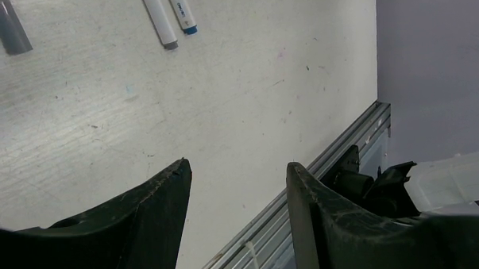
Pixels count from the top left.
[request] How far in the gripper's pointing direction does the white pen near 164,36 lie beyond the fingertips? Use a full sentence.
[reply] Along the tool axis, the white pen near 164,36 sits beyond the tool tip by 0.147 meters.
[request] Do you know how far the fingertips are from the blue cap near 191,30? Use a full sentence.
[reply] From the end effector fingertips to the blue cap near 191,30 it is 0.176 meters.
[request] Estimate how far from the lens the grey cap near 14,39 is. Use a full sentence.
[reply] From where the picture was taken, the grey cap near 14,39 is about 0.184 meters away.
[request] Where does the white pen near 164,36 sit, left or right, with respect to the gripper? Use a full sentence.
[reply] To grasp the white pen near 164,36, the jaws have to slide left.
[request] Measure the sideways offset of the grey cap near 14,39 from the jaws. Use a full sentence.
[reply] To be in line with the grey cap near 14,39, the fingertips should slide 0.135 meters left.
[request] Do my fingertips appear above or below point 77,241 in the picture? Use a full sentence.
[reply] The fingertips appear above point 77,241 in the picture.
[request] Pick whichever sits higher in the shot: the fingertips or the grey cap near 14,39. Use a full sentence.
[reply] In the shot, the grey cap near 14,39 appears higher than the fingertips.
